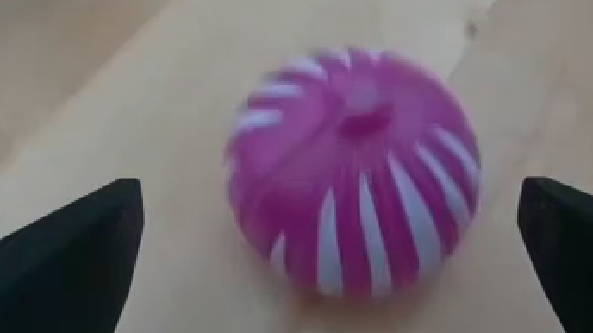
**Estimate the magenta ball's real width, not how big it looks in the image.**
Just about 0.051 m.

